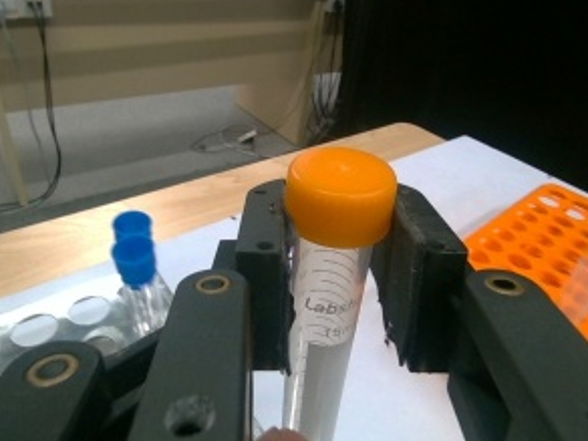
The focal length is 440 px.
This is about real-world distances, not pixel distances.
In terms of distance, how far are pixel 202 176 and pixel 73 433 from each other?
174.1 centimetres

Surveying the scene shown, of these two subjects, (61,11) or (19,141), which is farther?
(19,141)

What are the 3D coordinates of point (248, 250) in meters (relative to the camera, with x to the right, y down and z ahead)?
(-0.008, 0.005, 0.080)

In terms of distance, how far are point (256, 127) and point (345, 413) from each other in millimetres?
1991

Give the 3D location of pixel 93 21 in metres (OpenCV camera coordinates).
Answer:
(-0.605, -0.602, 1.287)

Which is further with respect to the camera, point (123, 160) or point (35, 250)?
point (123, 160)

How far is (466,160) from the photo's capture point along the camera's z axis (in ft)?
1.844

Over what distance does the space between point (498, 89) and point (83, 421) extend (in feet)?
4.463

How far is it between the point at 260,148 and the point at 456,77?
93.9cm

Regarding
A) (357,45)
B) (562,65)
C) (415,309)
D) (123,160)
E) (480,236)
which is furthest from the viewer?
(123,160)

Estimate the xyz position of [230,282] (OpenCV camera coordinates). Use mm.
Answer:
(-11, 11, 74)

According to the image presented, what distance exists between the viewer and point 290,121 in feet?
6.584

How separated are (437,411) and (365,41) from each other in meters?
1.342

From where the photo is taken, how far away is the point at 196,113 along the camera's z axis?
2221 mm

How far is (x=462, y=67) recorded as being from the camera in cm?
128.9

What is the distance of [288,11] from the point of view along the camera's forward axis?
1.666 metres

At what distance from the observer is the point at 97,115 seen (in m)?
2.082

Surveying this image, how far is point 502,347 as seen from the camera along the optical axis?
0.061m

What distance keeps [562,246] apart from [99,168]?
5.565 ft

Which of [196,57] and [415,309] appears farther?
[196,57]

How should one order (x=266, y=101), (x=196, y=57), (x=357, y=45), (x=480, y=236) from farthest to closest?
1. (x=266, y=101)
2. (x=196, y=57)
3. (x=357, y=45)
4. (x=480, y=236)

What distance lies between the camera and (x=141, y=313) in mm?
210

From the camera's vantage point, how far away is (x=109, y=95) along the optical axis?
144.6cm
